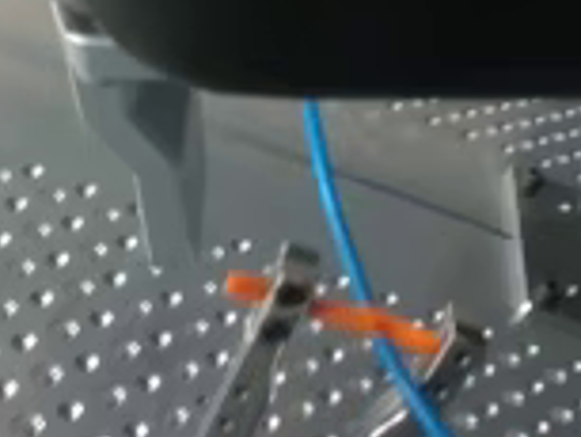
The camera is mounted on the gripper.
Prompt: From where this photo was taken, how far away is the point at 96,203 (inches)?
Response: 16.3 inches

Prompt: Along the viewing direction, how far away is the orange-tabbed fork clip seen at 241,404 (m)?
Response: 0.172 meters

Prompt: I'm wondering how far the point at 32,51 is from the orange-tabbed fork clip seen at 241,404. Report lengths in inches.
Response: 12.9 inches

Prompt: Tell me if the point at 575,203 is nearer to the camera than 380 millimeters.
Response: no

